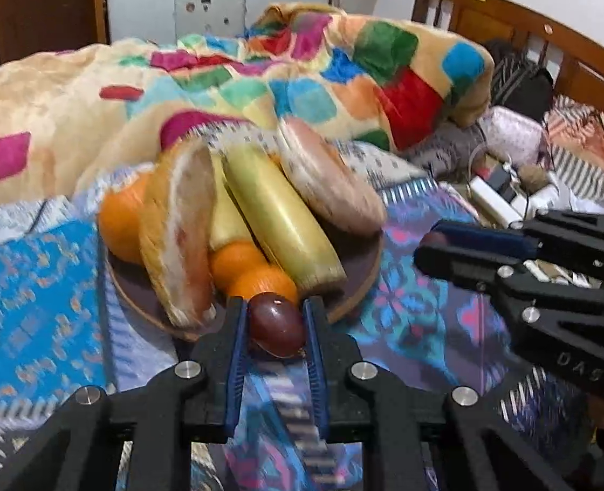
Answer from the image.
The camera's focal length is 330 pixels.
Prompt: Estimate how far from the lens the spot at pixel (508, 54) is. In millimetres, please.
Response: It's about 882 mm away.

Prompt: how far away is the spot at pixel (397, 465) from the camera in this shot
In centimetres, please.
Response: It's about 4.9 cm away.

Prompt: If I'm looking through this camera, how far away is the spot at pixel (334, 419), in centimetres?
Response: Approximately 6.6 cm.

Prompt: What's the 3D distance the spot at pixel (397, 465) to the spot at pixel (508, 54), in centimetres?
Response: Straight line: 132.8 cm.

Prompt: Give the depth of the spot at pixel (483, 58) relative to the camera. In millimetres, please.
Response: Approximately 519 mm.

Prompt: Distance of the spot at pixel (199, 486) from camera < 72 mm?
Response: No

